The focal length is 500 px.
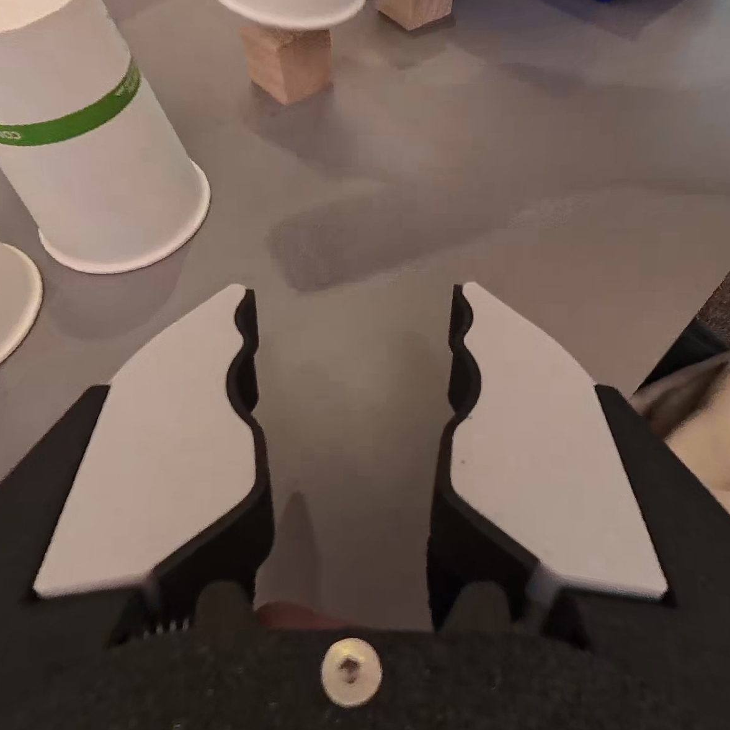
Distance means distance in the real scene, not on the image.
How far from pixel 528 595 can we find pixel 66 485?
0.07 meters

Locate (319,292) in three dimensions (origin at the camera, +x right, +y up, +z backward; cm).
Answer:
(-2.2, 3.7, -23.6)

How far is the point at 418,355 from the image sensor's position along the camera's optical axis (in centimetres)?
22.0

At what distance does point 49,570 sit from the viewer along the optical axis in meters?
0.06

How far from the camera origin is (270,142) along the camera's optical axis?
11.18 inches

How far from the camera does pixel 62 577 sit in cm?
6.3

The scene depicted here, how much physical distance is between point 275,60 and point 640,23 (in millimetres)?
259

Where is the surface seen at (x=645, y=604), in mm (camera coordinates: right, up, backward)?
(33, -28, -62)

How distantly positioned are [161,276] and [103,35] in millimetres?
103

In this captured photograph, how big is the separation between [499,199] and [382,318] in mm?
98

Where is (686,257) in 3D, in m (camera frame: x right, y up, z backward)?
(0.155, 0.054, -0.240)

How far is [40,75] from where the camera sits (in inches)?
6.52

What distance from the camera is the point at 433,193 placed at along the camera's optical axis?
0.862 feet

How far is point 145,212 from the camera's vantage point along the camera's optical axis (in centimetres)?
22.7

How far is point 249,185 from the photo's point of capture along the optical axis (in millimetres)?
269

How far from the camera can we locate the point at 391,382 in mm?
214

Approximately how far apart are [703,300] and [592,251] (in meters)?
0.05
